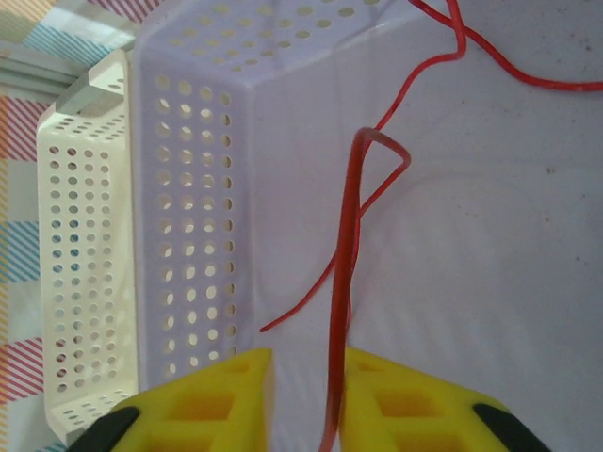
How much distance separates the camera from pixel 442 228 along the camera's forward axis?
0.18 metres

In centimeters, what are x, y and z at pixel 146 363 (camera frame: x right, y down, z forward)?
(-8.8, 7.9, 21.4)

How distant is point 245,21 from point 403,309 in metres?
0.17

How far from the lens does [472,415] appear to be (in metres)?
0.06

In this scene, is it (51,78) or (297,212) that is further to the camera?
(51,78)

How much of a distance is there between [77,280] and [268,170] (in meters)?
0.25

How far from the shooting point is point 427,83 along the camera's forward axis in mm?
179

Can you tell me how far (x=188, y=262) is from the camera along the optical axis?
0.759 ft

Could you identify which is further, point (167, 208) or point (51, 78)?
point (51, 78)

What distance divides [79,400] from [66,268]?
0.13 m

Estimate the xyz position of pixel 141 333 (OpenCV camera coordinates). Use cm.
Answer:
(-9.0, 6.2, 21.4)

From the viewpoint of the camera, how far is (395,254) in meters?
0.19

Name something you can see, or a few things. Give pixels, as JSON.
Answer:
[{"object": "looped red strand", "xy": [347, 282]}]

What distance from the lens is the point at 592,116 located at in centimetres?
13.7

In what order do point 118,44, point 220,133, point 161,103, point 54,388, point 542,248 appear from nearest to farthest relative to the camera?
1. point 542,248
2. point 161,103
3. point 220,133
4. point 54,388
5. point 118,44

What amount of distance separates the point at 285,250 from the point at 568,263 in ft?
0.50

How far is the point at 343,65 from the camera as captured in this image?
0.21 metres

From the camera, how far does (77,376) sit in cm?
37.2
